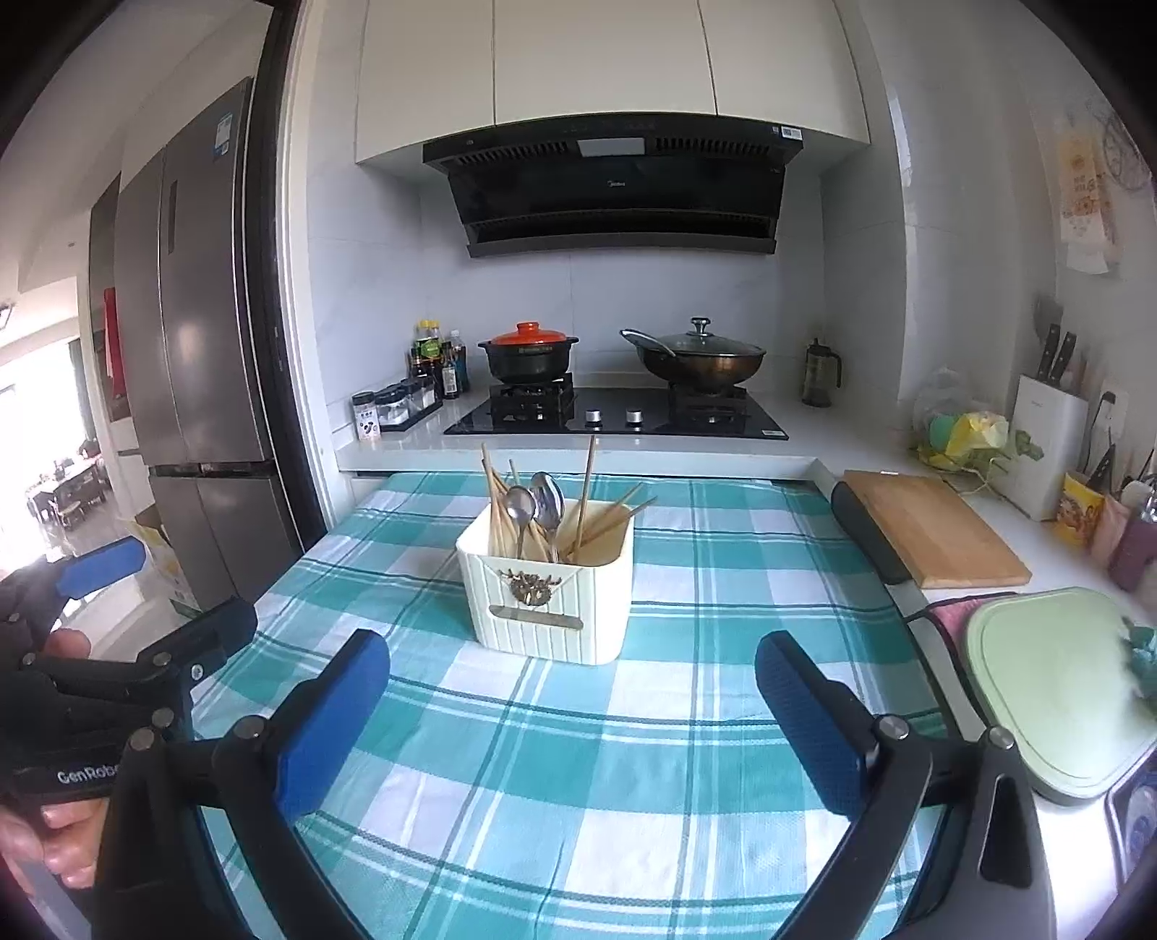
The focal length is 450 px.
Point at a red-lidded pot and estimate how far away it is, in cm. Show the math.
Position in the image: (532, 353)
Edge pixels: (486, 352), (569, 352)
Size in the image = 569 - 486 = 83 px
Actual size: about 20.6 cm
Distance from the camera = focal length * actual size / size in the image = 450 * 20.6 / 83 = 111.7 cm
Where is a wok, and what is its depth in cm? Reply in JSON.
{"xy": [701, 360], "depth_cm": 90.0}
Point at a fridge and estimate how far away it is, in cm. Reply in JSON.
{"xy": [218, 526], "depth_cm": 106.0}
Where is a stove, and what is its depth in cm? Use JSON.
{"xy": [556, 406], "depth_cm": 107.0}
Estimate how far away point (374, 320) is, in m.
1.036
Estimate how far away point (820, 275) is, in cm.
107.8
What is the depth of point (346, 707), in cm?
9.1
